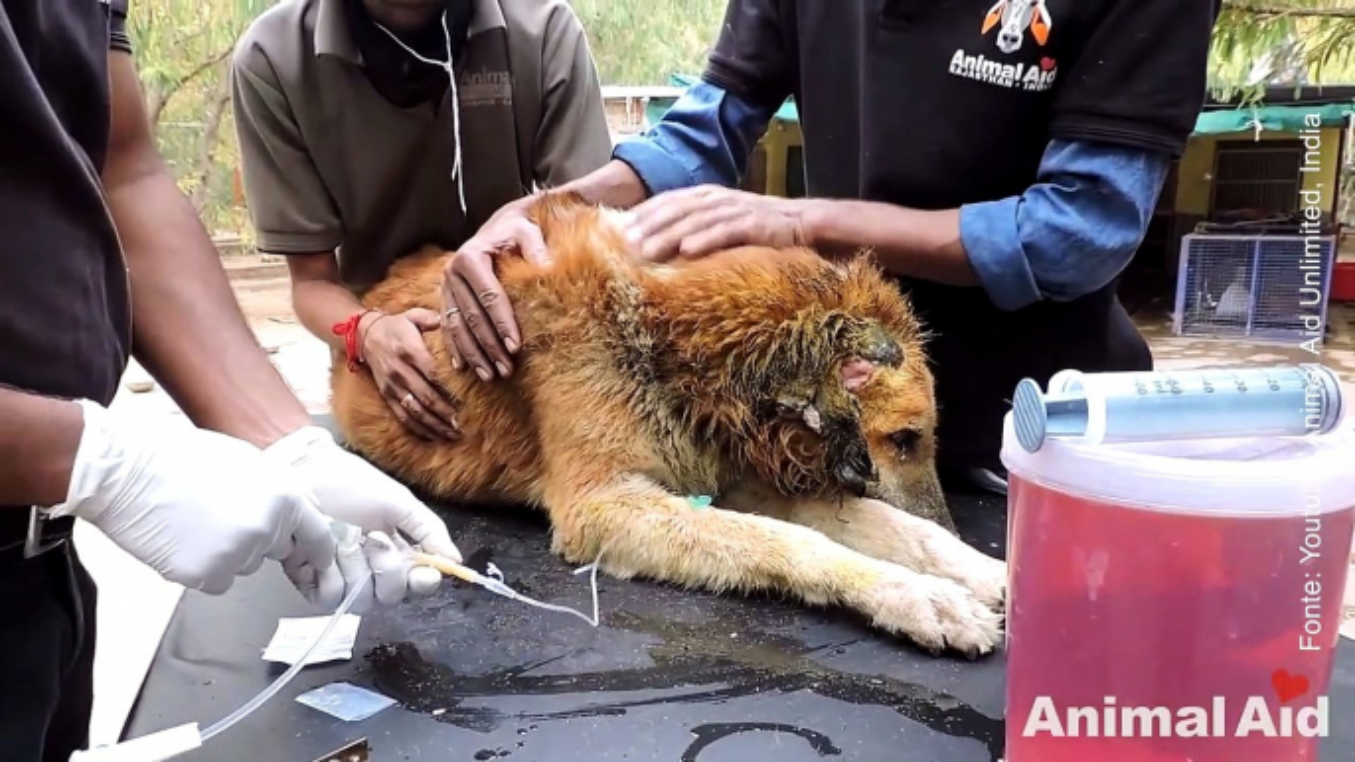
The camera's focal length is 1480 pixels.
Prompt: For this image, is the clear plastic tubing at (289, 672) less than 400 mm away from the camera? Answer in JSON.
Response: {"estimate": false}

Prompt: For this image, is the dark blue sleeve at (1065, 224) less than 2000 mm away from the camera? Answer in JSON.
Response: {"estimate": true}

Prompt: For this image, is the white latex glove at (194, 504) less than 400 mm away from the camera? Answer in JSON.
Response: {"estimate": false}

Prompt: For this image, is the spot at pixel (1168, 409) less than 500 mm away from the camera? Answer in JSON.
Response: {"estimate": false}

